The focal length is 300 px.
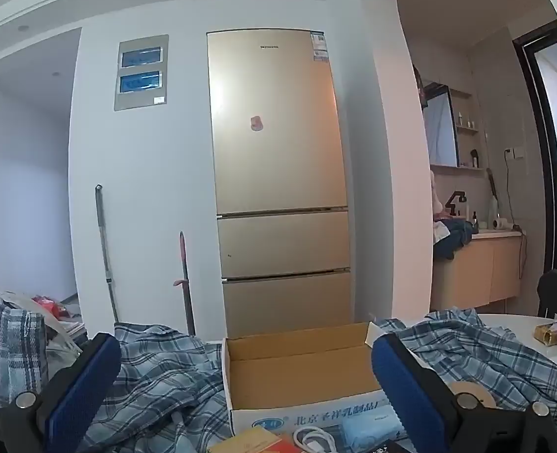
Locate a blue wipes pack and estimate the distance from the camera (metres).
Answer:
[370,428], 0.227 metres

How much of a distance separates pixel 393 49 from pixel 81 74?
1.855 meters

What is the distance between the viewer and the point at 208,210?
163.1cm

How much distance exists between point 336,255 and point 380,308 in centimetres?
49.5

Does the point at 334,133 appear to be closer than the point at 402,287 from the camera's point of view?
Yes

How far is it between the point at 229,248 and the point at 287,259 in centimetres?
23.0

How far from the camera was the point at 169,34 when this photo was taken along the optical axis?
5.097 feet

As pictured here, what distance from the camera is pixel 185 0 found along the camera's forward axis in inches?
61.30

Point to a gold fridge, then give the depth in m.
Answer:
(277, 181), 1.165 m

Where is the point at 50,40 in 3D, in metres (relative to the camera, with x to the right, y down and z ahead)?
(-1.632, -1.456, 1.455)

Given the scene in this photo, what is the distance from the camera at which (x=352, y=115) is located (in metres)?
1.662

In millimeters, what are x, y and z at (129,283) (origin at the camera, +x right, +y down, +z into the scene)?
(-851, 322, 1572)

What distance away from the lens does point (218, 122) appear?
1124 millimetres

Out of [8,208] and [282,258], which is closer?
[282,258]

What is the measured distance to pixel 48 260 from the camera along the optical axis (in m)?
2.694

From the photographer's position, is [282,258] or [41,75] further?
[41,75]

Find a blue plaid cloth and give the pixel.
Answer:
(158,389)

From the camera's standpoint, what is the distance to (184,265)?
4.315ft

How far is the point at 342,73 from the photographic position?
1695 mm

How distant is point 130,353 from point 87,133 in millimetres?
1642
